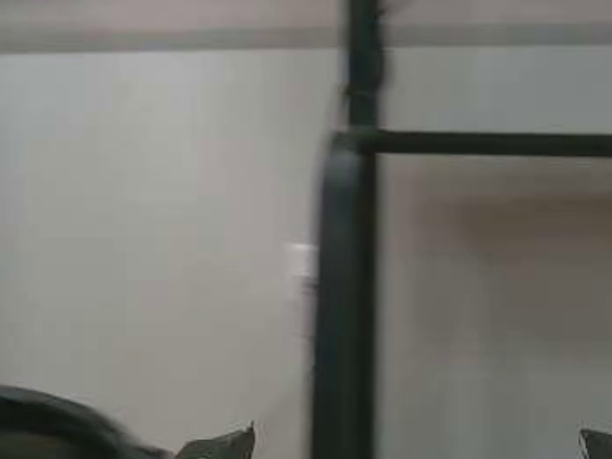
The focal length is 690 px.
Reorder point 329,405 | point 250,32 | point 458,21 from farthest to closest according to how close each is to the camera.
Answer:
point 250,32 > point 458,21 > point 329,405

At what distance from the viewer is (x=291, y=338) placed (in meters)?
0.983

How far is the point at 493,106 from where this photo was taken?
33.78 inches

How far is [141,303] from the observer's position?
104.9 cm

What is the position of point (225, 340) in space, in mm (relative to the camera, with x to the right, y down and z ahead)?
(-115, 163, 1015)

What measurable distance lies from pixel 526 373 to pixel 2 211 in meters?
0.808

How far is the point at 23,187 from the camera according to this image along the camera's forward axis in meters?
1.079

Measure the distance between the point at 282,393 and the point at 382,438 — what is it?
0.526 ft

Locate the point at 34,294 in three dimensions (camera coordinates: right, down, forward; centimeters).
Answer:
(-41.4, 10.2, 110.3)

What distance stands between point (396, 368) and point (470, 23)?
0.462 meters

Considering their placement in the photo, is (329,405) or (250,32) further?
(250,32)

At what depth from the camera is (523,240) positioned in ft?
2.838

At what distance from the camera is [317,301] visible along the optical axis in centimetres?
65.7

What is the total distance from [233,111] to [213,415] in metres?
0.448

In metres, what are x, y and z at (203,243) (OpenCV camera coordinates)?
(-0.144, 0.022, 1.004)

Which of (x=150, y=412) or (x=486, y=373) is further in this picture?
(x=150, y=412)

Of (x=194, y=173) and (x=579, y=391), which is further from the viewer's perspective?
(x=194, y=173)

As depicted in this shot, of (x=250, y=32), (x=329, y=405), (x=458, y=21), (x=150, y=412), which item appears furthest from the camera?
(x=150, y=412)

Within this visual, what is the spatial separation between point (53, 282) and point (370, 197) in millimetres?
574

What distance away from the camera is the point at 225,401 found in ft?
3.376

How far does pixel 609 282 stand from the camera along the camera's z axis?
0.838m

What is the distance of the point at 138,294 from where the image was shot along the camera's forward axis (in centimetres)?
104.8

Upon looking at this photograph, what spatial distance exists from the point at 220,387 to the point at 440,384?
32.9cm
